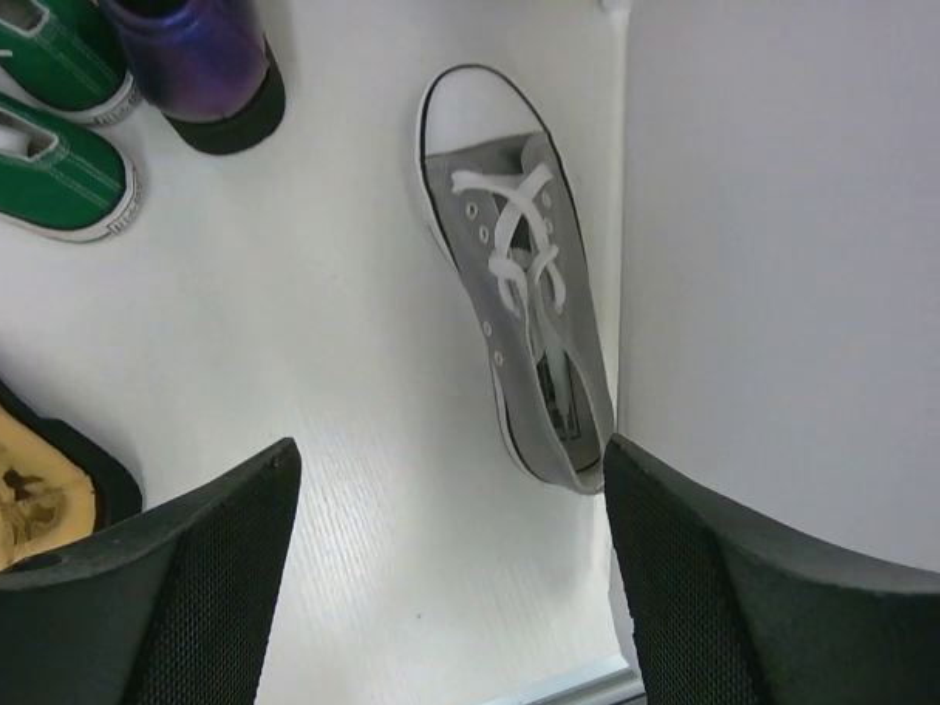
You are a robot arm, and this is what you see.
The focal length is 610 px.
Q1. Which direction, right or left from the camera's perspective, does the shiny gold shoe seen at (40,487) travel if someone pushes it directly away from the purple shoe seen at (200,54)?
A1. left

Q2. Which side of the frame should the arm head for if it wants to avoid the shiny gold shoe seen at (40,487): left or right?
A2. right

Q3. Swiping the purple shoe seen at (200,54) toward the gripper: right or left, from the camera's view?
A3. right

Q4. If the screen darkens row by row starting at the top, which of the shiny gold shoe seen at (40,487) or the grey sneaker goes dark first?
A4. the grey sneaker

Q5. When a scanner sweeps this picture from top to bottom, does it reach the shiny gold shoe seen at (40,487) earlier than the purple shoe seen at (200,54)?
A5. no

